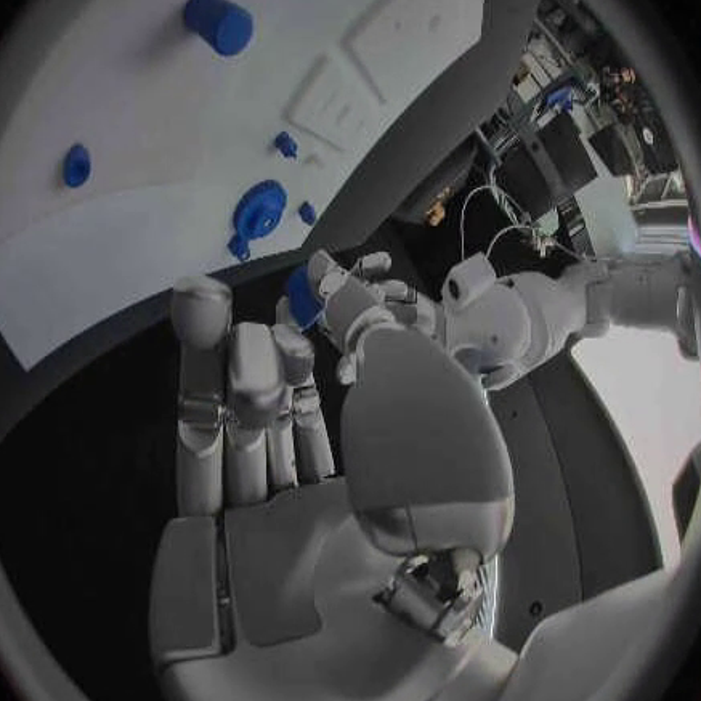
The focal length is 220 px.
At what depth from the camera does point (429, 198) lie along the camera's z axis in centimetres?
127.0

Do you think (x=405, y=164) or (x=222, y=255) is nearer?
(x=222, y=255)

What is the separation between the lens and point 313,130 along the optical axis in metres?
0.152

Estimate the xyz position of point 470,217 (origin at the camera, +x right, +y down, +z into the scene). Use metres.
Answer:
(1.424, -1.244, 2.149)

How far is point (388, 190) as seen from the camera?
0.449 meters

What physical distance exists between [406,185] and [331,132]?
0.417 meters

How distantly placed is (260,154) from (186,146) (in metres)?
0.071

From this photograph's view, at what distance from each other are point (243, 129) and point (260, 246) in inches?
6.12

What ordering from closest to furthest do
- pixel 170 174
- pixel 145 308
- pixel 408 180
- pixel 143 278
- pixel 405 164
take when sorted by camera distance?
pixel 170 174
pixel 143 278
pixel 145 308
pixel 405 164
pixel 408 180

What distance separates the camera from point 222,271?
24.2 cm

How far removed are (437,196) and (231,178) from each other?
1.586 m

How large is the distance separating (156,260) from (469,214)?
110.73 inches

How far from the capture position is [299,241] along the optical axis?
1.112ft

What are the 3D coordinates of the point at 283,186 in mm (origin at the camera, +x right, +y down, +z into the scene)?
(-70, -141, 199)

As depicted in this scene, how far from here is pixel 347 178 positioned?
0.949 ft

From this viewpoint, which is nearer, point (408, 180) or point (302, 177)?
point (302, 177)

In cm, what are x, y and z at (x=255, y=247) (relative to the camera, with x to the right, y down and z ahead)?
(-12.1, -10.8, 25.2)

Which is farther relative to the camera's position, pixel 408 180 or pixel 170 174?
pixel 408 180

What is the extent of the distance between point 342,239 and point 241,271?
0.311 metres

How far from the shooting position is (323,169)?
0.724 feet

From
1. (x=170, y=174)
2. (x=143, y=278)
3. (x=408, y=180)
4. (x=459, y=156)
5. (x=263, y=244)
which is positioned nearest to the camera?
(x=170, y=174)

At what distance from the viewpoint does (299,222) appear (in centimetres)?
28.8

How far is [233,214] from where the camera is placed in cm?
17.3
